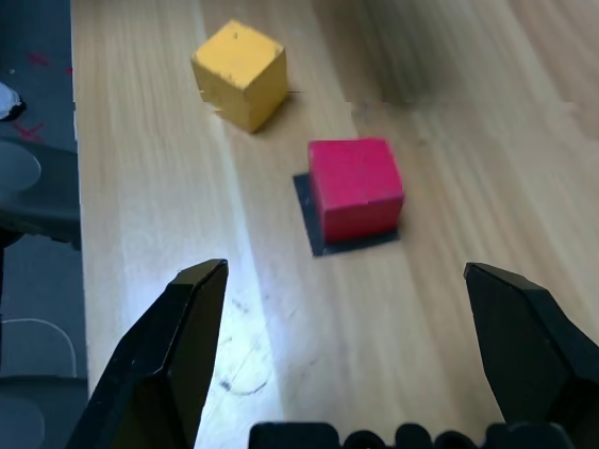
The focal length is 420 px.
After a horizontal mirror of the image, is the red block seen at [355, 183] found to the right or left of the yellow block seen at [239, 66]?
Left
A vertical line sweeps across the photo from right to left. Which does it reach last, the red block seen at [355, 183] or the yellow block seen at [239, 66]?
The yellow block
